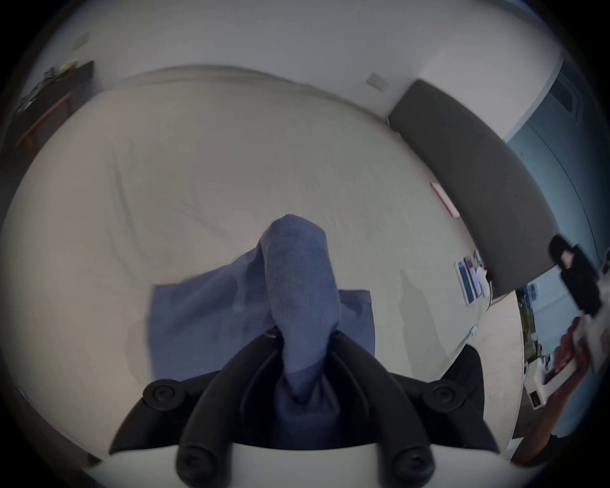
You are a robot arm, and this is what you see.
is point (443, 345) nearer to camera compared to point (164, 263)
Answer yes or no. No
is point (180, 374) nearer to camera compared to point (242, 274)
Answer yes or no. Yes
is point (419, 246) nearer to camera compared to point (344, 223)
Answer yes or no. No
